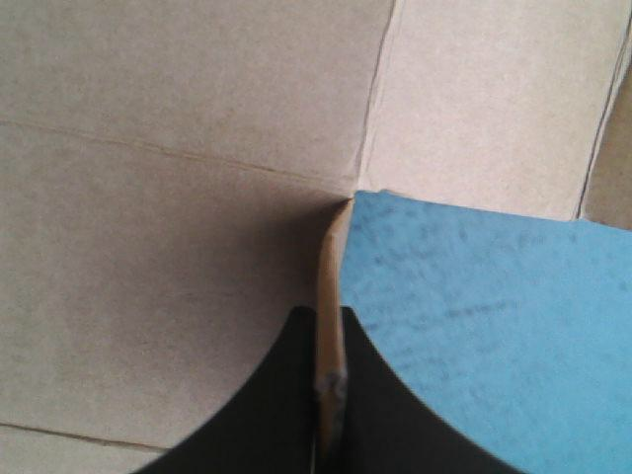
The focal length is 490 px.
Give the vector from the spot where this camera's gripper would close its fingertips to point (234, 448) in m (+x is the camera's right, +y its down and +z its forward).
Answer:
(-0.012, -0.001, -0.058)

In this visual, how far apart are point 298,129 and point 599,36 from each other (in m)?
0.119

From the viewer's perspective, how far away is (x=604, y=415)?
219mm

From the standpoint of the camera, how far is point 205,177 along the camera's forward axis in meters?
0.170

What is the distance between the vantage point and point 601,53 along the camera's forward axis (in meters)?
0.186

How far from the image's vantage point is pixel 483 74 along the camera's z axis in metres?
0.179

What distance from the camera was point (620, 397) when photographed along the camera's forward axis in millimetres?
218

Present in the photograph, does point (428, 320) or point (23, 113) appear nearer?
point (23, 113)

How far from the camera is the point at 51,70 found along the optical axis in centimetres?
15.8

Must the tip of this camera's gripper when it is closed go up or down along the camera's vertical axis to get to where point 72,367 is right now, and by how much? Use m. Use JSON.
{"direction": "down", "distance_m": 0.023}

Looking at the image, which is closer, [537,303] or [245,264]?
[245,264]

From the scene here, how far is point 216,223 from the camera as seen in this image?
17.4 centimetres

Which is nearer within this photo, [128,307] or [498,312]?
[128,307]

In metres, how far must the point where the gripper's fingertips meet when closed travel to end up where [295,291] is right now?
0.061

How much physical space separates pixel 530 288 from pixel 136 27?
17.7cm

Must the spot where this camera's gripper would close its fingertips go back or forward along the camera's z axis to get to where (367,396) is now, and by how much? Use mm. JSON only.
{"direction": "back", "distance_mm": 43}

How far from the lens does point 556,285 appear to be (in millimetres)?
202

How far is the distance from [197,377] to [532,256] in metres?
0.140

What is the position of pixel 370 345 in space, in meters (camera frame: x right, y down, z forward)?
(0.011, 0.026, 0.099)

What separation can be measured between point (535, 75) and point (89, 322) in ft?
0.609

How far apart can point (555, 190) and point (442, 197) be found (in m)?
0.047

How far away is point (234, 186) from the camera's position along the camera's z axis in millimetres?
172

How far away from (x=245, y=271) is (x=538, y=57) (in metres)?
0.134

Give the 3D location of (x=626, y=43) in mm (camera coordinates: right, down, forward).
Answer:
(118, -65, 186)

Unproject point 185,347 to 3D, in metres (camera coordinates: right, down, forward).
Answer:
(-0.048, 0.049, 0.181)
